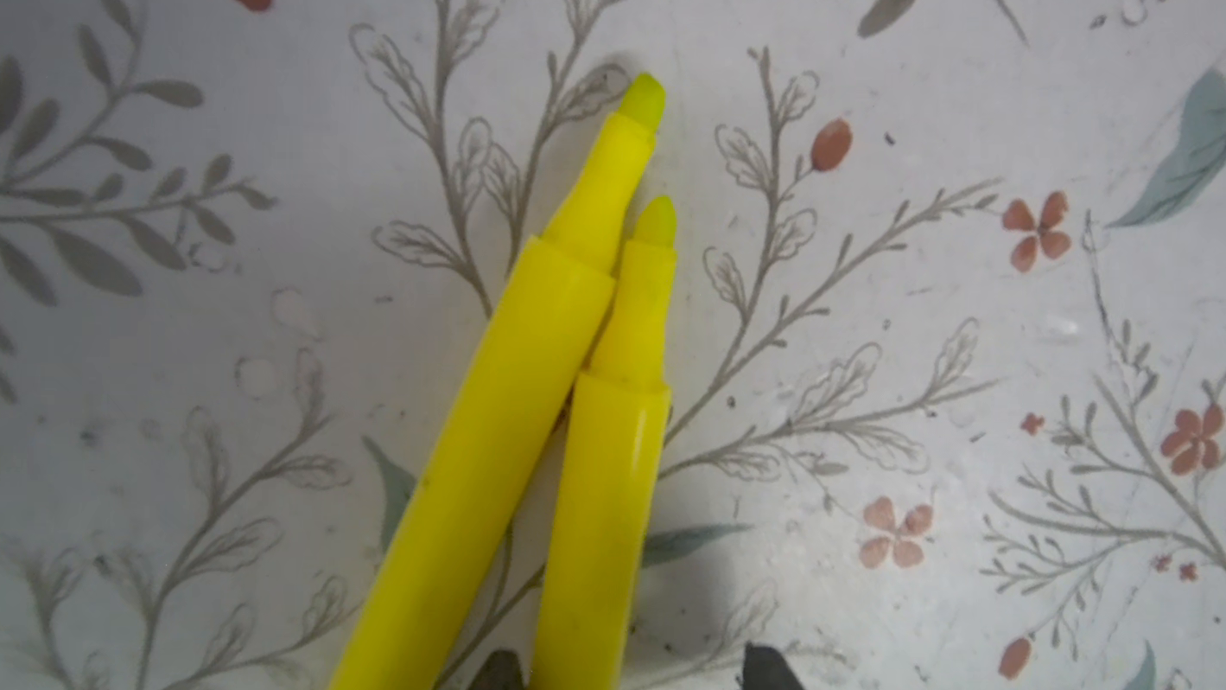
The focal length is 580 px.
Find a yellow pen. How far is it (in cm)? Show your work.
Pixel: (555, 300)
Edges: (438, 437), (529, 478)
Apparent size = sqrt((529 - 438)**2 + (478 - 437)**2) = 100 px
Actual size ~ 1.4 cm
Depth = focal length * actual size / apparent size = 580 * 1.4 / 100 = 8.1 cm
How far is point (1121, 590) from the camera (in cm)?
10.5
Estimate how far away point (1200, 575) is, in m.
0.106
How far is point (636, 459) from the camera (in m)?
0.083
